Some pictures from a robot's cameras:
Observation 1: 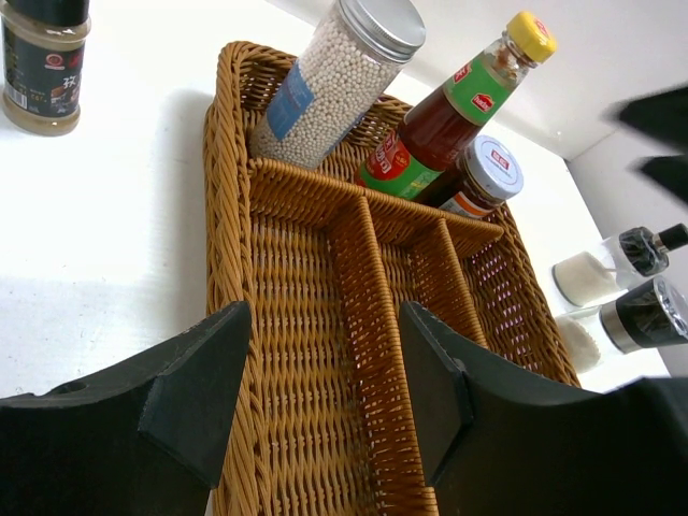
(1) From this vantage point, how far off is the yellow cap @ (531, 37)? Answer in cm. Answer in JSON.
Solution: {"result_cm": 24.9}
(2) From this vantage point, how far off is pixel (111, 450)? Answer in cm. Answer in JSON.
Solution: {"result_cm": 6.1}
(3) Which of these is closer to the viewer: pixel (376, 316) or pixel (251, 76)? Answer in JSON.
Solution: {"result": "pixel (376, 316)"}
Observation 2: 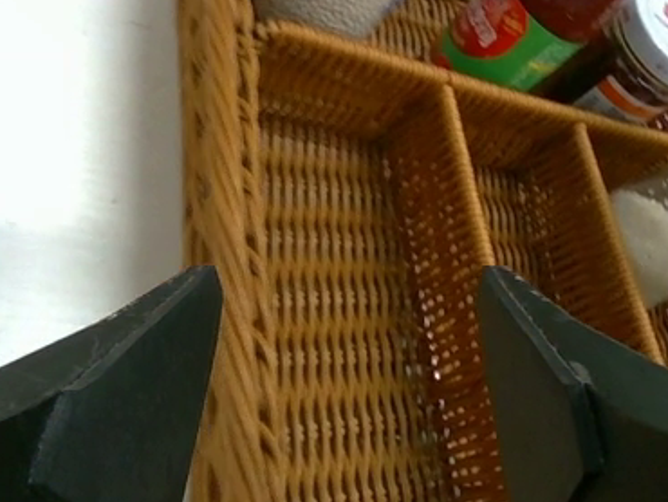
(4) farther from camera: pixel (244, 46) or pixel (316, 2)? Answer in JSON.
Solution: {"result": "pixel (316, 2)"}
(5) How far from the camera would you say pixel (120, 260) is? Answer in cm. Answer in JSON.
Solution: {"result_cm": 26.1}
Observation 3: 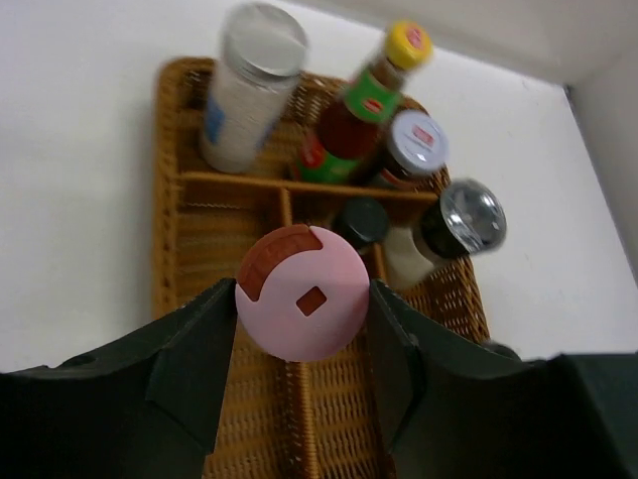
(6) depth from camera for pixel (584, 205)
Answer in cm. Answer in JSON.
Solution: {"result_cm": 62.1}
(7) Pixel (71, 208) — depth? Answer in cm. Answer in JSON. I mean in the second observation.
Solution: {"result_cm": 26.0}
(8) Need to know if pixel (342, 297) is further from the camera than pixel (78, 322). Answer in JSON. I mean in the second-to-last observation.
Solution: {"result": true}
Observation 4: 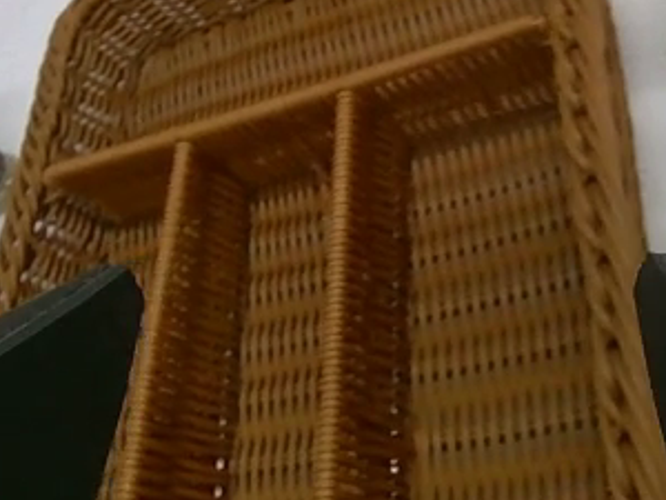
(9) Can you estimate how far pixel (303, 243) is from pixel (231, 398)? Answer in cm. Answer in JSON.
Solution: {"result_cm": 7.3}
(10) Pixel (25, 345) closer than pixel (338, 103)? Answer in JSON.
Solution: {"result": true}
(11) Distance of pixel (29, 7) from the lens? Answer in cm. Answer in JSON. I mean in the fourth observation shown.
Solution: {"result_cm": 63.4}
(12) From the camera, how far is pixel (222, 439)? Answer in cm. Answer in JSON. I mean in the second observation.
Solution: {"result_cm": 19.8}
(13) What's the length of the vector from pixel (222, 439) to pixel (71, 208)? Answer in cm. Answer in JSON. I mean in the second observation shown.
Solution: {"result_cm": 11.2}
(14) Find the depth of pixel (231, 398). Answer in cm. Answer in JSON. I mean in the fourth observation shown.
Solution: {"result_cm": 38.1}
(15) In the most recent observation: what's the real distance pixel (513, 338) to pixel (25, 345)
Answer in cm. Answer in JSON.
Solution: {"result_cm": 23.4}
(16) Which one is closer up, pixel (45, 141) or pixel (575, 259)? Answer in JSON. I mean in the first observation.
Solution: {"result": "pixel (45, 141)"}
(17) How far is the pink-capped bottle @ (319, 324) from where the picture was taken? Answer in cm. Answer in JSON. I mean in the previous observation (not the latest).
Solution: {"result_cm": 13.1}
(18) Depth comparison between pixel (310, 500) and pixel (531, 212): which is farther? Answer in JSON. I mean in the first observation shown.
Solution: {"result": "pixel (531, 212)"}
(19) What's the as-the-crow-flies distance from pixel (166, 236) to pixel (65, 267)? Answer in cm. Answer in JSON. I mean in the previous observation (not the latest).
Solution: {"result_cm": 9.6}
